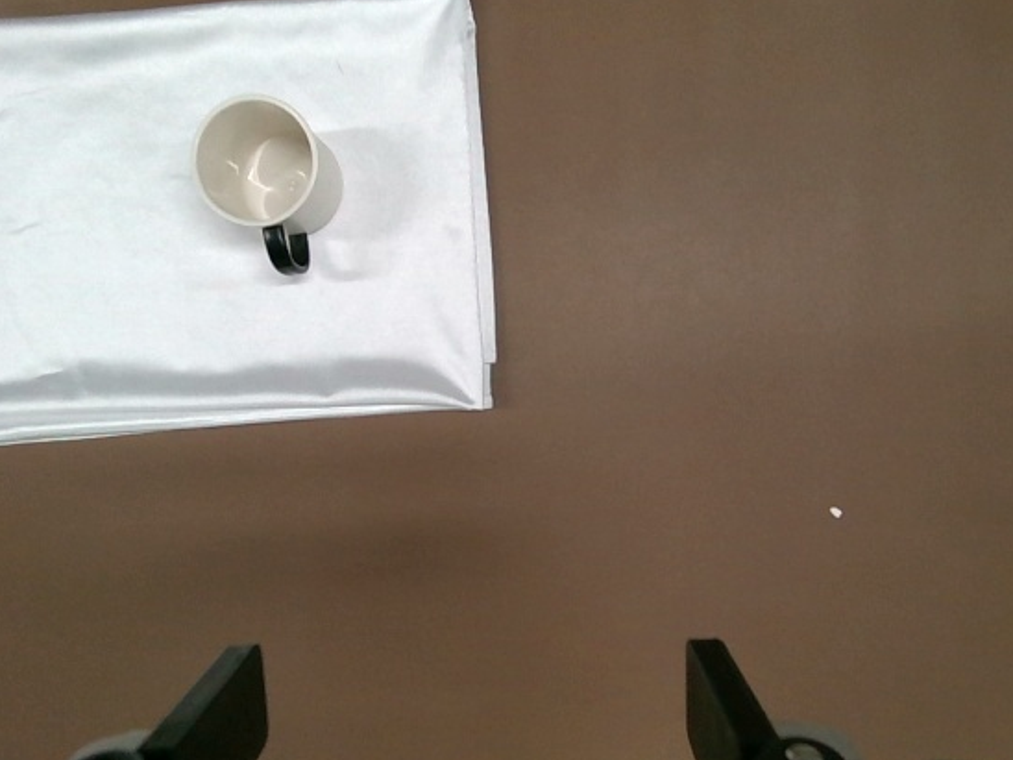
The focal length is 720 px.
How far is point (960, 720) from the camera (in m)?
0.605
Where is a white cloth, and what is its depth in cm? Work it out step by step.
Pixel: (100, 306)
Opposite edges: (185, 8), (216, 425)
Span in pixels = sqrt((216 - 185)^2 + (425 - 8)^2) = 418 px
Actual span ≈ 35.2 cm
Distance from the camera = focal length * actual span / span in pixels = 720 * 35.2 / 418 = 60.6 cm
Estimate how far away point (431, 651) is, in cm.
61.6
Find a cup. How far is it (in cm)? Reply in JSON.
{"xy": [268, 176], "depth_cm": 60.4}
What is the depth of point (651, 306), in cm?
59.8
